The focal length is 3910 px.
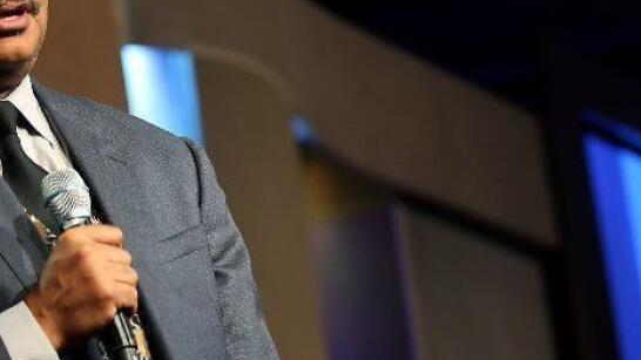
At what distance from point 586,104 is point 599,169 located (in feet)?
1.08

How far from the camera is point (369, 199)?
11437 mm

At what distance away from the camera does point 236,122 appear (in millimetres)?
9441

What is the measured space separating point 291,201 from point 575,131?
2285mm

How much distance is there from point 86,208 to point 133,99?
534 centimetres

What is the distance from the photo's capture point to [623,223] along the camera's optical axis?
1238 cm

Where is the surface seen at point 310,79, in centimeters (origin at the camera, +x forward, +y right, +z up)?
(1068, -3, 28)

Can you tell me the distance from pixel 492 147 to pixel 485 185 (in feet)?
1.23

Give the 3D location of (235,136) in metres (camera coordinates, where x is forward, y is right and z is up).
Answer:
(9.39, -0.20, 0.10)

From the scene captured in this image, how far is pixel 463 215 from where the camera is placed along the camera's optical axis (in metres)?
12.1

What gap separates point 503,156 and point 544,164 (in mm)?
525

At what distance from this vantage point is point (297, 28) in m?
10.6

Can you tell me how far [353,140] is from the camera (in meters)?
11.1

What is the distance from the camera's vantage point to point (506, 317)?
1230cm

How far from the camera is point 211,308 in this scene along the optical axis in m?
3.80

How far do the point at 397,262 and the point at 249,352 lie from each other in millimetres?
7397

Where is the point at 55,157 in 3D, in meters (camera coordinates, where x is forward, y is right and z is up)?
(3.81, -0.26, 0.02)

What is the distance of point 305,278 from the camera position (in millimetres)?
9662
